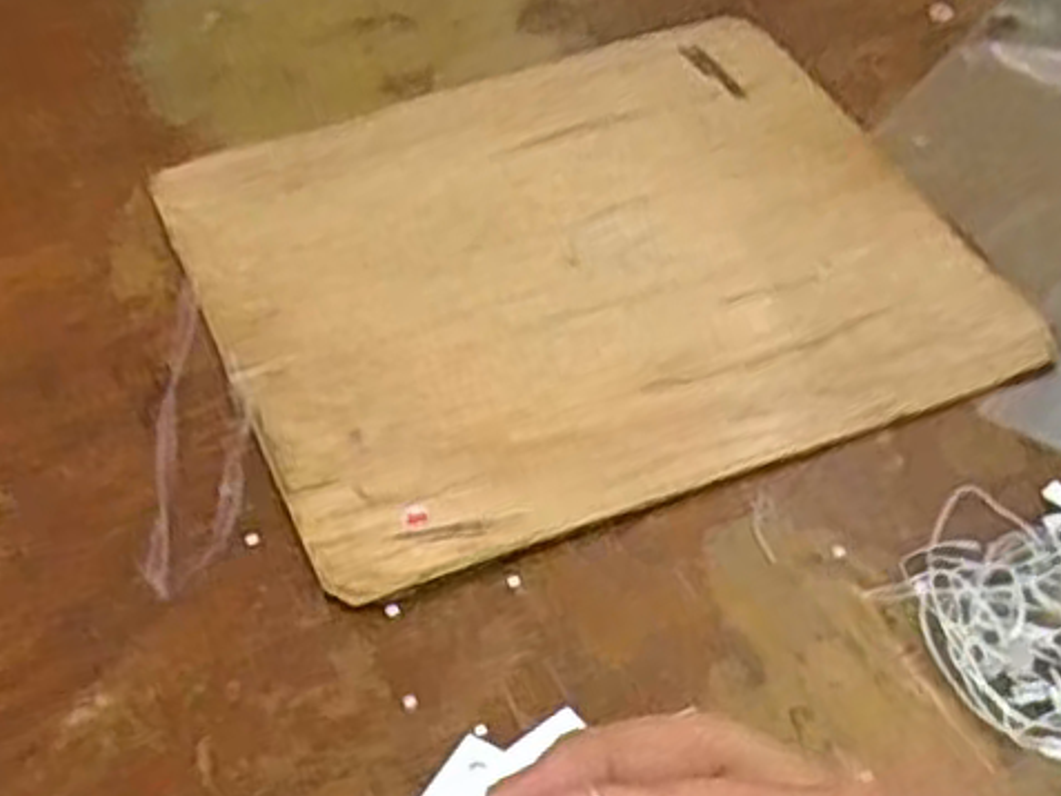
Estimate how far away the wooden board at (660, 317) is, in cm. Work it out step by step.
Opposite edges: (249, 431), (923, 197)
Real size: about 28.8 cm
Size in the image = sqrt((923 - 249)^2 + (431 - 197)^2) = 713 px
Focal length: about 1380 px
Depth = focal length * real size / size in the image = 1380 * 28.8 / 713 = 55.7 cm
